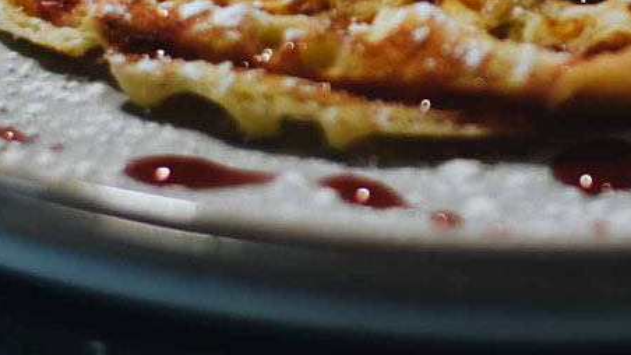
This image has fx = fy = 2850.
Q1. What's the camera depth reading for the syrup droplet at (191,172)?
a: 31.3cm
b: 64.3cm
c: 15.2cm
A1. a

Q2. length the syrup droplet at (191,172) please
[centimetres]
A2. 1.6cm

